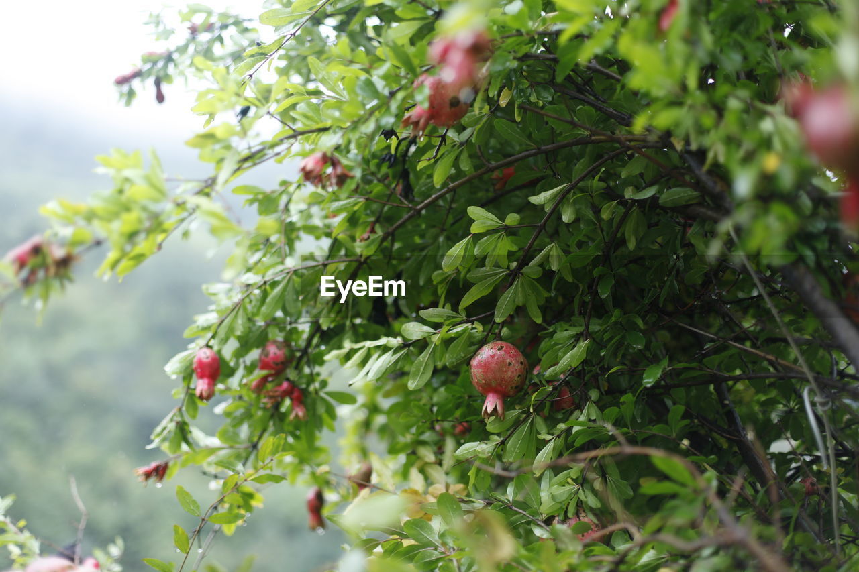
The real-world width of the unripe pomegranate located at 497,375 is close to 4.5 centimeters.
